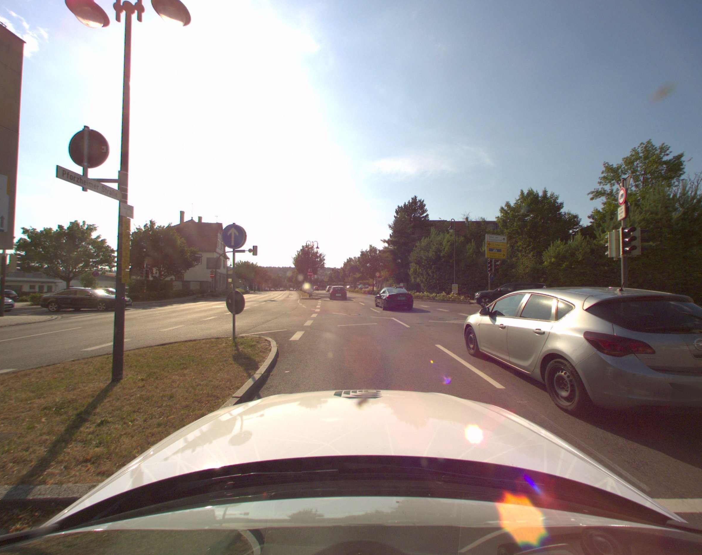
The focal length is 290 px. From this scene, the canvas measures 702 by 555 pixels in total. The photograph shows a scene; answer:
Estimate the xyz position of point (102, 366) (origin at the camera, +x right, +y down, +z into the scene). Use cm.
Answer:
(-441, 156, 511)

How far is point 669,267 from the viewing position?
15906 millimetres

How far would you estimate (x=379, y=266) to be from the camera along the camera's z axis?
40675mm

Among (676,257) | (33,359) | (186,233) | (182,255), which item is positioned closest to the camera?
(33,359)

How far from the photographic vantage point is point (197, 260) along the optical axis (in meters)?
36.4

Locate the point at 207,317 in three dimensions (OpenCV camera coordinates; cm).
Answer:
(-713, 196, 1426)

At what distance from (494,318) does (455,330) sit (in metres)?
4.39

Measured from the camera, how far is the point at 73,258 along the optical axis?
25.5 m

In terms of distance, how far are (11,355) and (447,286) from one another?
27.4m

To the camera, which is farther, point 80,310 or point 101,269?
point 101,269

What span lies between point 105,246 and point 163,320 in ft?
80.9

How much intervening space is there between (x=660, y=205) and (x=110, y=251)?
43.1 meters

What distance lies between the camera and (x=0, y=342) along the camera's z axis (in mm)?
8161

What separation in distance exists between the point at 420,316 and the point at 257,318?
772 cm

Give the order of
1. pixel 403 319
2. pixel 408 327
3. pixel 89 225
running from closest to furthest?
pixel 408 327
pixel 403 319
pixel 89 225

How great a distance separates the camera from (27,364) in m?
5.70

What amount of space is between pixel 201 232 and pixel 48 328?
125ft

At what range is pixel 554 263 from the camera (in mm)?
19907

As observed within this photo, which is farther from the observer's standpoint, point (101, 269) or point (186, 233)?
point (186, 233)

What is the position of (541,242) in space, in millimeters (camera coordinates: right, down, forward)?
(24533, -4481, 36781)

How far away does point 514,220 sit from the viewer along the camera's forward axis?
120ft

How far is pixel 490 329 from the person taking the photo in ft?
16.9
